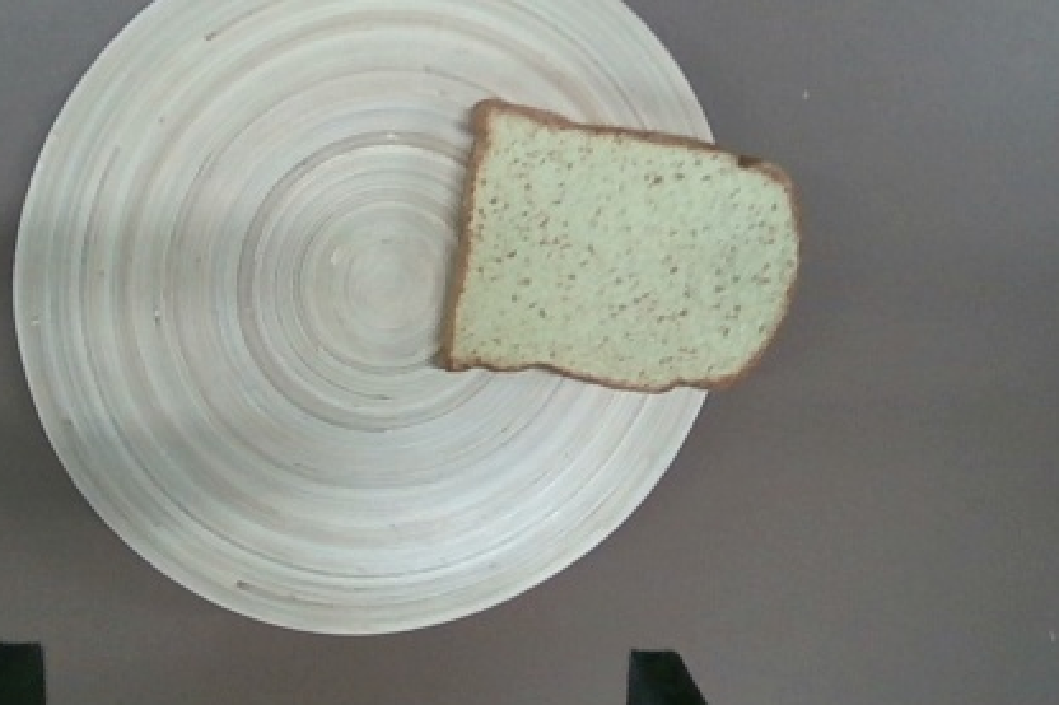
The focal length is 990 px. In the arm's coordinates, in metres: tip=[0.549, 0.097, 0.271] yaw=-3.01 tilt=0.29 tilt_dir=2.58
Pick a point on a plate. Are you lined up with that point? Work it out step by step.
Plate: pixel (238, 235)
Spot straight below the gripper: (238, 284)
Error right in the image ≈ 0.001 m
Error up in the image ≈ 0.021 m
Image right, in the arm's axes = (cos(yaw), sin(yaw)) = (cos(-3.01), sin(-3.01)) = (-0.991, -0.131)
Image up, in the arm's axes = (-sin(yaw), cos(yaw)) = (0.131, -0.991)
Move = error right · image right + error up · image up = 0.001 · (-0.991, -0.131) + 0.021 · (0.131, -0.991) = (0.002, -0.021) m
New position = tip + move = (0.549, 0.097) + (0.002, -0.021) = (0.551, 0.076) m
Length of the move = √(0.002² + (-0.021)²) = 0.021 m
Lined up (within 0.02 m)? 0.021 ≥ 0.02, so no
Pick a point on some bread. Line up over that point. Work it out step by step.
Bread: pixel (630, 260)
Spot straight below the gripper: (238, 284)
Error right in the image ≈ 0.160 m
Error up in the image ≈ 0.007 m
Image right, in the arm's axes = (cos(yaw), sin(yaw)) = (cos(-3.01), sin(-3.01)) = (-0.991, -0.131)
Image up, in the arm's axes = (-sin(yaw), cos(yaw)) = (0.131, -0.991)
Move = error right · image right + error up · image up = 0.160 · (-0.991, -0.131) + 0.007 · (0.131, -0.991) = (-0.158, -0.028) m
New position = tip + move = (0.549, 0.097) + (-0.158, -0.028) = (0.391, 0.069) m
Length of the move = √((-0.158)² + (-0.028)²) = 0.160 m
Lined up before moving (within 0.02 m)? 0.160 ≥ 0.02, so no
